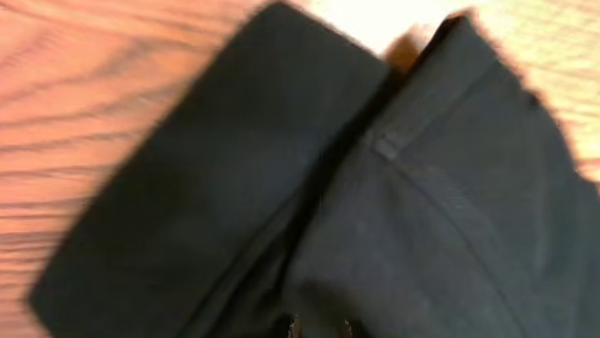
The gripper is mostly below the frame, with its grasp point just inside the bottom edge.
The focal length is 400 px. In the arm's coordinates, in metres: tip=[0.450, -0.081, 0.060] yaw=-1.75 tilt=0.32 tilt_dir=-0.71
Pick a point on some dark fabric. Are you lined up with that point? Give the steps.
Dark fabric: pixel (330, 196)
Where the gripper would land: (294, 249)
Error right in the picture ≈ 0.014 m
Error up in the picture ≈ 0.021 m
Picture right, in the arm's axes = (cos(yaw), sin(yaw)) = (cos(-1.75), sin(-1.75)) = (-0.178, -0.984)
Picture up, in the arm's axes = (-sin(yaw), cos(yaw)) = (0.984, -0.178)
Move = error right · picture right + error up · picture up = 0.014 · (-0.178, -0.984) + 0.021 · (0.984, -0.178) = (0.018, -0.018) m
Target = tip + move = (0.450, -0.081) + (0.018, -0.018) = (0.468, -0.099) m
Distance to move = √(0.018² + (-0.018)²) = 0.025 m
Lined up (within 0.02 m)? 0.025 ≥ 0.02, so no
